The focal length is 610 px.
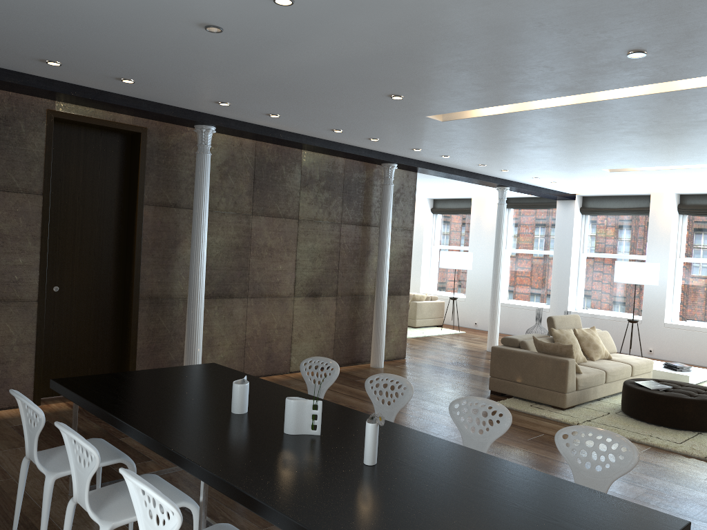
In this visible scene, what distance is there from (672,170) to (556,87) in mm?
4657

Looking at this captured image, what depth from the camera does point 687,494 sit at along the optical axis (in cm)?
456

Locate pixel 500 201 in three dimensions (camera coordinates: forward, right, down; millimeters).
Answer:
(10708, 2578, -1117)

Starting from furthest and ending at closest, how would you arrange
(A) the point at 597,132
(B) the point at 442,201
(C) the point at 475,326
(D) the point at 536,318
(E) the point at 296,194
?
(B) the point at 442,201 > (C) the point at 475,326 > (D) the point at 536,318 > (E) the point at 296,194 > (A) the point at 597,132

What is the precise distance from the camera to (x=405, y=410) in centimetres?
645

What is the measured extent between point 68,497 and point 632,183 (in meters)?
9.19

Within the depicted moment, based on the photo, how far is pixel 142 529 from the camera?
2289mm

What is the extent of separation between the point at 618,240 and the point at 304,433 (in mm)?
10475

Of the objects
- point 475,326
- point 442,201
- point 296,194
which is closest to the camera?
point 296,194

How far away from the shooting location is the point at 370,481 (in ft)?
8.27

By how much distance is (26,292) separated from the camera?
18.7ft

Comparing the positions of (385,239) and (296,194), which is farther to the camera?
(385,239)

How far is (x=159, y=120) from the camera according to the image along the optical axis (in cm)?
641

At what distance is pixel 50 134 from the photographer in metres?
5.76

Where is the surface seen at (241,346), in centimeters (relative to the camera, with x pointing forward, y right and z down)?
(742, -135, 99)

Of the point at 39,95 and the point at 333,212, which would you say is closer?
the point at 39,95

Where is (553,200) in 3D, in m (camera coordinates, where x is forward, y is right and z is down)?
(12.87, 4.20, -1.36)

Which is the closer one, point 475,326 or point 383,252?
point 383,252

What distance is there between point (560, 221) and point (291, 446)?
10.7 meters

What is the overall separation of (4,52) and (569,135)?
5235mm

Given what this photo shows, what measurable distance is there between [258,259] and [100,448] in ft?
13.6

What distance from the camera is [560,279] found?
40.7ft

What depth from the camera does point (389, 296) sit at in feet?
30.2
